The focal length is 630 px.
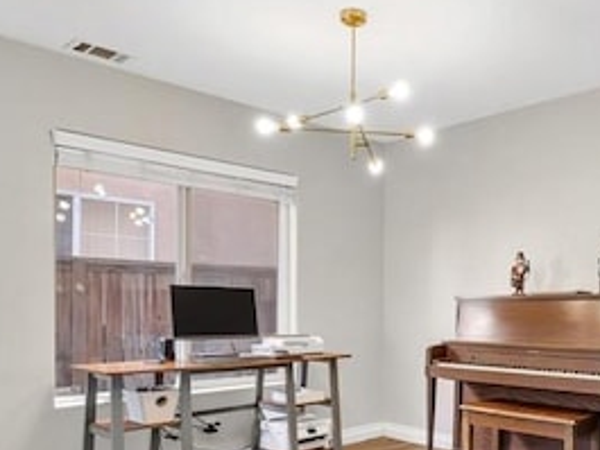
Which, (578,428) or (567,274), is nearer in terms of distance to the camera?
(578,428)

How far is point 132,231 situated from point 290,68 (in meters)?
1.47

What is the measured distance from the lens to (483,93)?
419cm

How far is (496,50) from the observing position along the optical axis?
3496 mm

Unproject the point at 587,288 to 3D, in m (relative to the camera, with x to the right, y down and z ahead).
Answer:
(1.89, 0.40, 3.82)

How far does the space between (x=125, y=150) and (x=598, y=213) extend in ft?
9.76

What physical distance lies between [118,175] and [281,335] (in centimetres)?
140

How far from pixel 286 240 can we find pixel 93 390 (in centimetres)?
178

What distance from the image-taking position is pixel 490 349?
372cm

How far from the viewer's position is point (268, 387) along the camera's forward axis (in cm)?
467

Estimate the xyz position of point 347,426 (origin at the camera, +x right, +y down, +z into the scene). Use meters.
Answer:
(0.40, 1.63, 4.97)

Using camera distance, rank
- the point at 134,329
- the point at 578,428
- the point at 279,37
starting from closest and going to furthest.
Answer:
the point at 578,428, the point at 279,37, the point at 134,329

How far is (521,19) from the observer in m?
3.10

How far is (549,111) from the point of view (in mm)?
4199

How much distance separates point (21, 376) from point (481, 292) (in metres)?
2.93

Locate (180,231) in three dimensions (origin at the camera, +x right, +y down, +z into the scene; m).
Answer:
(-0.74, 0.07, 4.56)

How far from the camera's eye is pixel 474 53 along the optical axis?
11.7 ft

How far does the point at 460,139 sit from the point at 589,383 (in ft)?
7.90

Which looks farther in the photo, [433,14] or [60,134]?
[60,134]

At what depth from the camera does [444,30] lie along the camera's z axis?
130 inches

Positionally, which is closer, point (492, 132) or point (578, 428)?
point (578, 428)

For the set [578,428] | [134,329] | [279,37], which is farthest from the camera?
[134,329]

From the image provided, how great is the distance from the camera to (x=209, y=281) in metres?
4.68
